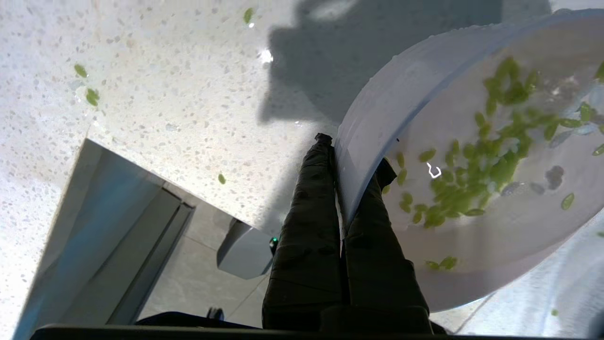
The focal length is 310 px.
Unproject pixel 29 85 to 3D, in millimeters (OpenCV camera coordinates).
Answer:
(-168, -55, 189)

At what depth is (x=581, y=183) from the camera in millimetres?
133

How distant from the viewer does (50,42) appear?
0.177 meters

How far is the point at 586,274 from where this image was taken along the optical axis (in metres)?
0.268

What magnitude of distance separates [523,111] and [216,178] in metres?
0.188

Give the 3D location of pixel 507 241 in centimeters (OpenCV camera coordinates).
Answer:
(10.3, 3.3, 15.2)

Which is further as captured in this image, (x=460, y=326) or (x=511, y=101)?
(x=460, y=326)

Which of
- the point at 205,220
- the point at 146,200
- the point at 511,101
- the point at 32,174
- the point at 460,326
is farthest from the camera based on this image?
the point at 205,220

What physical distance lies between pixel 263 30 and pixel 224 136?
0.073 m

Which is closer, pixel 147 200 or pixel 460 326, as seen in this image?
pixel 460 326

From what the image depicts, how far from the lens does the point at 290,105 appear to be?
199mm

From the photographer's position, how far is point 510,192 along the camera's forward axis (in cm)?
14.9

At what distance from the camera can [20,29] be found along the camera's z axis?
17.3cm

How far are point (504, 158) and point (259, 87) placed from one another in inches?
5.47

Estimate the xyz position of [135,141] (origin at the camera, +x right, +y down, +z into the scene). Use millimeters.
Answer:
(-114, -22, 210)

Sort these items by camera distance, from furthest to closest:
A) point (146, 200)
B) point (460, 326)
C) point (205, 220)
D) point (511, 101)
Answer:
1. point (205, 220)
2. point (146, 200)
3. point (460, 326)
4. point (511, 101)

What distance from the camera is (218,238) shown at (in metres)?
1.407

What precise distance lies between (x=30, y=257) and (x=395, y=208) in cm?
30.7

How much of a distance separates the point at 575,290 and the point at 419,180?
257 millimetres

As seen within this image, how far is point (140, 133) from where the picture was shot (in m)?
0.207

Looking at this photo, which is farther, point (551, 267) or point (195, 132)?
point (551, 267)

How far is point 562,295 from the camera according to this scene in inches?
11.09

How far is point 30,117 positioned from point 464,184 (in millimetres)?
264
